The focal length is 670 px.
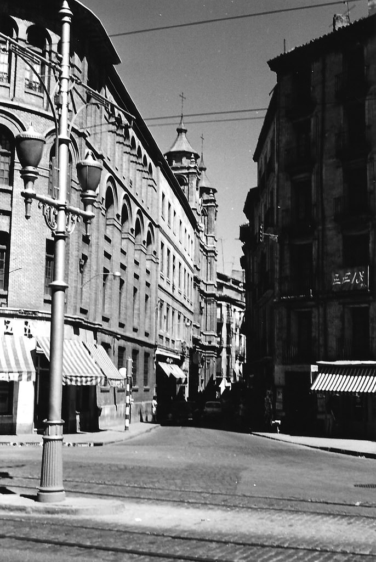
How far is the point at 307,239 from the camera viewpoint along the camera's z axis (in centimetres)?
3475

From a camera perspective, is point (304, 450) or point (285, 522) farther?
point (304, 450)

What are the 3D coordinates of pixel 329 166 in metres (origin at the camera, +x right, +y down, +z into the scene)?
(7.23, -5.86, 34.41)

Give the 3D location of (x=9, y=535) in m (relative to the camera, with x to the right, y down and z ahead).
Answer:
(-2.31, 3.29, 8.73)

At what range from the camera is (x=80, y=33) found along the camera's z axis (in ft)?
104

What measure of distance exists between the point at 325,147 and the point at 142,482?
79.5 ft

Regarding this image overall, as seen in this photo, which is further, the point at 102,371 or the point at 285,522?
the point at 102,371

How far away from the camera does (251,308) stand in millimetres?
54125

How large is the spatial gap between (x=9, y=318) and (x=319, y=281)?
15.3 meters

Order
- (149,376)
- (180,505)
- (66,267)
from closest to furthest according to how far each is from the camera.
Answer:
(180,505) → (66,267) → (149,376)

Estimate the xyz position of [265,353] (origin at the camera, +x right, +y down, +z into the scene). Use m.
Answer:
(4.87, 4.59, 42.62)

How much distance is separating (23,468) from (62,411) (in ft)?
41.9

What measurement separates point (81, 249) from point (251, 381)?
24596 mm

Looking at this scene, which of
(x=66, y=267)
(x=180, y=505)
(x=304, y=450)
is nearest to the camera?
(x=180, y=505)

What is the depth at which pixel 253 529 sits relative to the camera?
974 cm

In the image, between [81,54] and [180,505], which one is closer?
[180,505]

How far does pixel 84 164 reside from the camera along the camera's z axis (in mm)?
12234

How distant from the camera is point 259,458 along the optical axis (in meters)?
20.8

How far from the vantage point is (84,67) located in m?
32.1

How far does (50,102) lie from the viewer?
39.4 ft

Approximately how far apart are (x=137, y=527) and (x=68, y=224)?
18.4 ft

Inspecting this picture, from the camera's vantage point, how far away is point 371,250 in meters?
31.9

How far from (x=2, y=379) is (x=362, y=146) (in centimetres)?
2023
